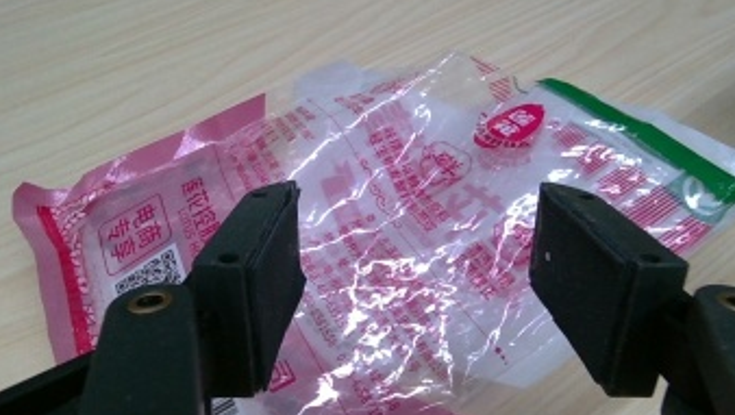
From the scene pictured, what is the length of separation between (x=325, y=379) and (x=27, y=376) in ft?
0.350

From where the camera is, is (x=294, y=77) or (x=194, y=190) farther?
(x=294, y=77)

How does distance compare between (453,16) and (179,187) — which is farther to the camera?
(453,16)

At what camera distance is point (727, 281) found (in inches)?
6.39

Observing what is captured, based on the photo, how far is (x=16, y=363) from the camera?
0.538ft

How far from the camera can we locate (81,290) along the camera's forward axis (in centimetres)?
15.4

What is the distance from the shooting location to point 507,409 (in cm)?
14.2

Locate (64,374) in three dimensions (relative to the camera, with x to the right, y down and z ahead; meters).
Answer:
(-0.042, 0.023, 0.066)

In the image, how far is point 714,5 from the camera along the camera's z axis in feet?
0.891

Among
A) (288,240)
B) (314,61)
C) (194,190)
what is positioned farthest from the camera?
(314,61)

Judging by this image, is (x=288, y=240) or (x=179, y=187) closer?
(x=288, y=240)

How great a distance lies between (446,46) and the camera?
0.263m

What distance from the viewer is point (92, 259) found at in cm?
16.0

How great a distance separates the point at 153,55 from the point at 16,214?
0.135 meters

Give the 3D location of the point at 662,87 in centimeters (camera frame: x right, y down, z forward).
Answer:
(14.7, -6.0, 22.9)

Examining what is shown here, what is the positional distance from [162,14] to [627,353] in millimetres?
325

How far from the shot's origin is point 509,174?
0.163 metres

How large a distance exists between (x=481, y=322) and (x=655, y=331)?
0.067 metres

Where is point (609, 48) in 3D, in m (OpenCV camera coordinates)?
(0.132, -0.086, 0.252)

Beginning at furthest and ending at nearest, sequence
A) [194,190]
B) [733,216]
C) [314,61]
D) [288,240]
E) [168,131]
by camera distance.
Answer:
[314,61]
[168,131]
[194,190]
[733,216]
[288,240]

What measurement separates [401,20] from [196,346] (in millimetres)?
260

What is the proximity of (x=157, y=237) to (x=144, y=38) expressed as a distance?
185 millimetres

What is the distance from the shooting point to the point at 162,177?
0.587ft
